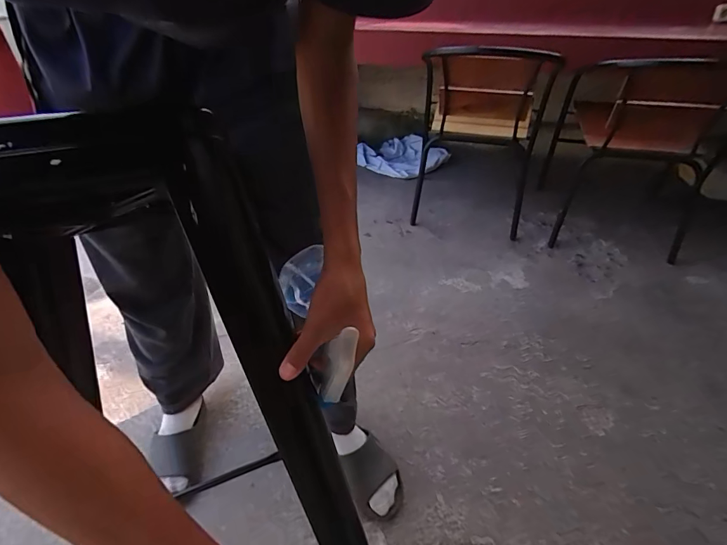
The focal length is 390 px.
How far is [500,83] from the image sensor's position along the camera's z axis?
130.3cm

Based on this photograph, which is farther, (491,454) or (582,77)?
(582,77)

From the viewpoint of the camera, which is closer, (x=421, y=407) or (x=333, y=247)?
(x=333, y=247)

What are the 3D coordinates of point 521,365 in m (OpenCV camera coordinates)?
(0.454, 0.266, 1.113)

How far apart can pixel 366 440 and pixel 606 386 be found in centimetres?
67.3

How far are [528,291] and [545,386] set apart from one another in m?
0.405

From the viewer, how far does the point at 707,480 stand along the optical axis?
82.4 cm

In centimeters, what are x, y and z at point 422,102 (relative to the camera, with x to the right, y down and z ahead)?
(35.9, -102.6, 234.8)

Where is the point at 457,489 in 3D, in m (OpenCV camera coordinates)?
(0.205, 0.474, 0.847)

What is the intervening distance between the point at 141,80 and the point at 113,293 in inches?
15.70

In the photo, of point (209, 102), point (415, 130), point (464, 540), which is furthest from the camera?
point (415, 130)

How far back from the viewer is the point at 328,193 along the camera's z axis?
0.403 m

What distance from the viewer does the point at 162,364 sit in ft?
2.739

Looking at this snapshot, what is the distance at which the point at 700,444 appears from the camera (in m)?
0.869

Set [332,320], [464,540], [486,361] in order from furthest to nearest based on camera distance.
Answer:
[486,361] > [464,540] > [332,320]

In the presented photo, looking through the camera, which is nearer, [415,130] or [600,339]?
[600,339]

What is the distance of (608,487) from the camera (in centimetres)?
85.2

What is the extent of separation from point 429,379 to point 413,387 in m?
0.052

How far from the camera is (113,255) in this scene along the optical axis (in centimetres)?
64.4

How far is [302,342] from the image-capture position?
1.256 ft

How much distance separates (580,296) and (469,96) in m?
0.797

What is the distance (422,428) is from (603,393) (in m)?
0.504

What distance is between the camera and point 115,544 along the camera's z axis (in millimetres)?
257
